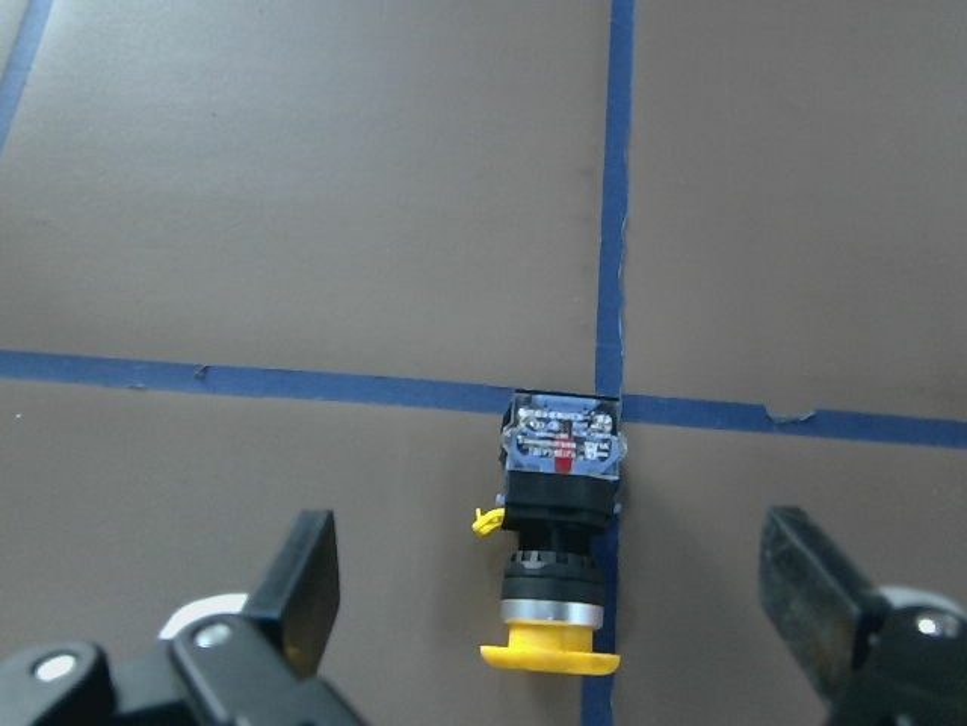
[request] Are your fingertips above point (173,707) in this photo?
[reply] Yes.
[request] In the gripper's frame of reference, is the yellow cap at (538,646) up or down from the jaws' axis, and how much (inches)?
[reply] Move 1.7 in down.
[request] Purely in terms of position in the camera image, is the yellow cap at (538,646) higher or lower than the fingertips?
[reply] The yellow cap at (538,646) is lower in the camera image.
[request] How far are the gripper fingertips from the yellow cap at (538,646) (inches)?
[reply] Distance is 1.9 in.
